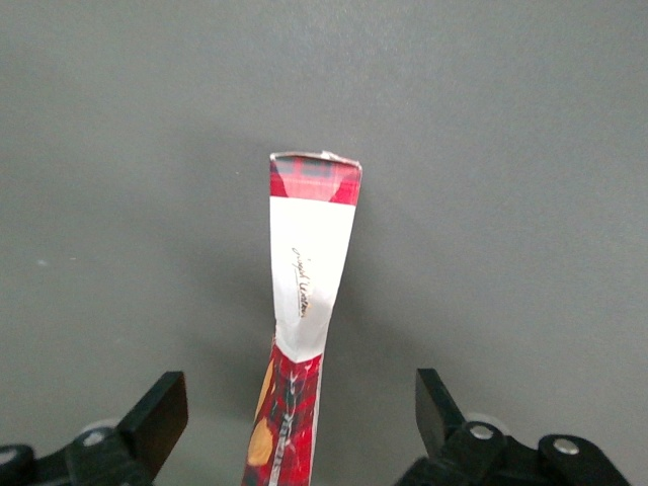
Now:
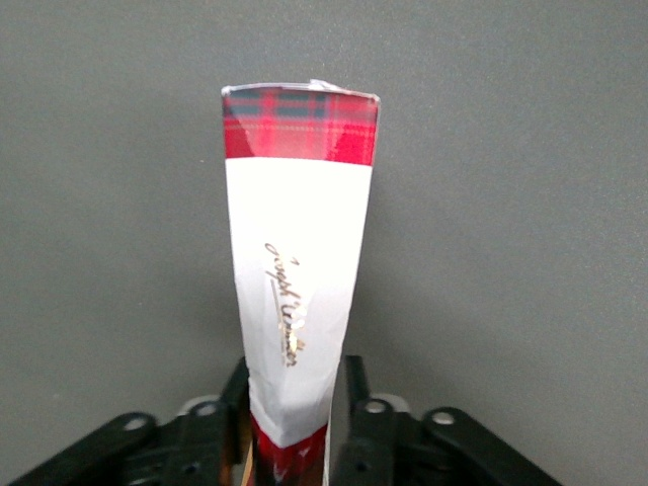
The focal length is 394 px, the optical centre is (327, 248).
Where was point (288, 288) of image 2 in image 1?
[303, 273]
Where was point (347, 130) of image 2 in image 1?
[342, 185]
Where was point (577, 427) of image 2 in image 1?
[500, 380]
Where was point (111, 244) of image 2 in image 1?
[166, 230]
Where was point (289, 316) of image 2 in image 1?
[303, 289]
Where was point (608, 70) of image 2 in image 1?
[536, 125]
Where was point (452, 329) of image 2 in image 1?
[414, 306]
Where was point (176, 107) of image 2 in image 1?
[220, 132]
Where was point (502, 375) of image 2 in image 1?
[449, 340]
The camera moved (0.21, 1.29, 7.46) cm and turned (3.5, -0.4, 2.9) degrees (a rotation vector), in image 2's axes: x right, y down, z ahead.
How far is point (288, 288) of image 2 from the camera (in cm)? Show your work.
Match in image 1: (303, 273)
Lens distortion: small
Without the rotation = (303, 273) rotated by (-3.5, 0.4, -2.9) degrees = (308, 298)
Disparity in x = 308 - 288 = 20 px
Pixels from centre = 308 - 327 = -19 px
Depth = (focal length * move right - pixels from centre * move ahead) / disparity = (394 * 0.21 - (-19) * 7.46) / 20 = (82.74 - (-141.74)) / 20 = 224.48 / 20 = 11.2 cm
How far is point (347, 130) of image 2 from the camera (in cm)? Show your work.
Match in image 1: (342, 185)
Lens distortion: small
Without the rotation = (342, 185) rotated by (-3.5, 0.4, -2.9) degrees = (342, 209)
Disparity in y = 209 - 130 = 79 px
Pixels from centre = 209 - 248 = -39 px
Depth = (focal length * move down - pixels from centre * move ahead) / disparity = (394 * 1.29 - (-39) * 7.46) / 79 = (508.26 - (-290.94)) / 79 = 799.2 / 79 = 10.1 cm
